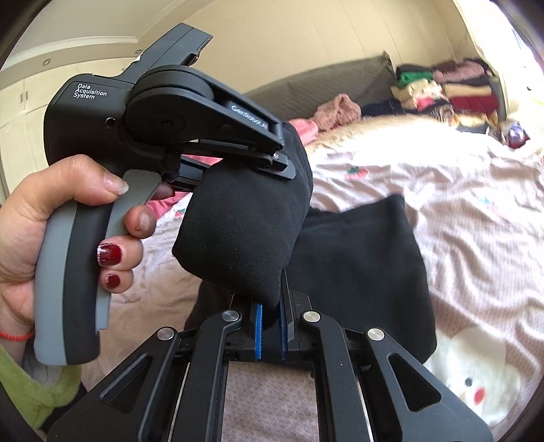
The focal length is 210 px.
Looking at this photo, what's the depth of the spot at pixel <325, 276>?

7.4 inches

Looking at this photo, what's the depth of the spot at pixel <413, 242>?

6.9 inches

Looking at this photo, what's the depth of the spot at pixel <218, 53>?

74.4 inches

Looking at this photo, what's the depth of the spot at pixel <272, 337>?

5.3 inches

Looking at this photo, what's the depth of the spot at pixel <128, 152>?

2.9 inches

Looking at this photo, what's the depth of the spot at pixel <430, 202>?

9.1 inches

